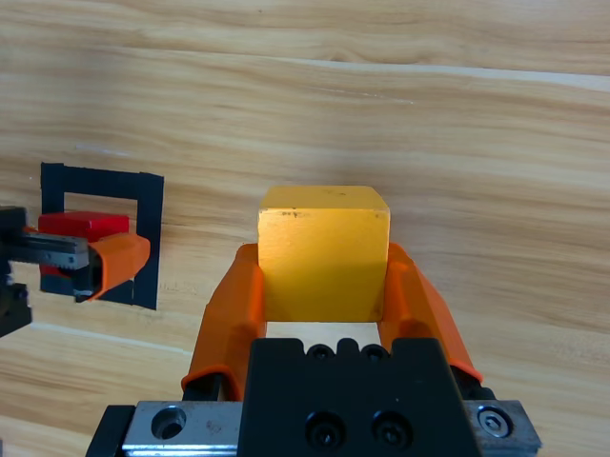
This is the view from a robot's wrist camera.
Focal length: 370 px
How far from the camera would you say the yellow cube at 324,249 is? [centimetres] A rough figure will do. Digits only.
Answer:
13
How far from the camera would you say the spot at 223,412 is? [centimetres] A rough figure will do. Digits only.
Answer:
8
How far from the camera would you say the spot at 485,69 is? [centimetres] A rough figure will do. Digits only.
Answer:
23
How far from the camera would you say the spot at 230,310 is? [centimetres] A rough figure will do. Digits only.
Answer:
11
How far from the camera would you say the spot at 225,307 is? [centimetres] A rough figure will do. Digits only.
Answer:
11
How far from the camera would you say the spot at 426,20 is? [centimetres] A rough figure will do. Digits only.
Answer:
23
